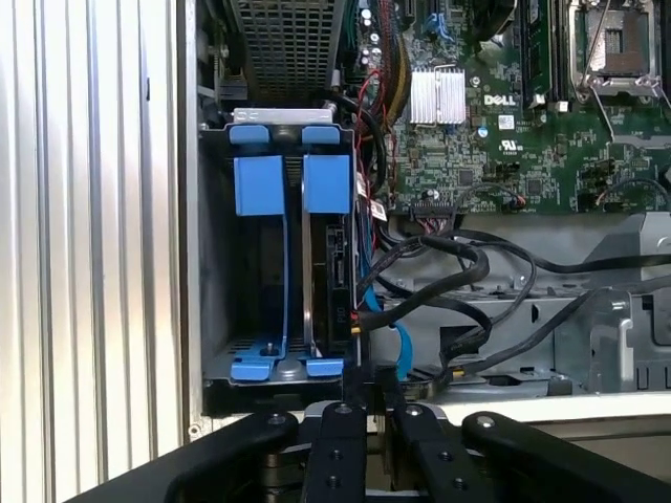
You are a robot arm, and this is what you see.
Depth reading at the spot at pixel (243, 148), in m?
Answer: 0.185
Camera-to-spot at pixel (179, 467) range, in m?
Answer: 0.082
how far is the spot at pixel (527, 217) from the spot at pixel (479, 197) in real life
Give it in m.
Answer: 0.051
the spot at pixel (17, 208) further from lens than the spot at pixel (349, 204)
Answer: yes
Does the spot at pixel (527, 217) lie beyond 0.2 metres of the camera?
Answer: yes
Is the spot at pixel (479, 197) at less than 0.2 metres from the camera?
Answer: no
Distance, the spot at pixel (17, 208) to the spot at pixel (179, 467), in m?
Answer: 0.326
